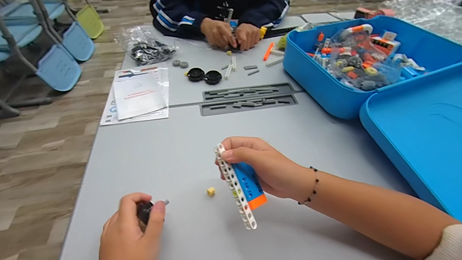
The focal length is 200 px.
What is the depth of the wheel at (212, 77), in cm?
55.4
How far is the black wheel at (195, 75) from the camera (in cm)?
55.8
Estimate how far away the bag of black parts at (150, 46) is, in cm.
61.9
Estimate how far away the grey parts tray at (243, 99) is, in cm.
52.2
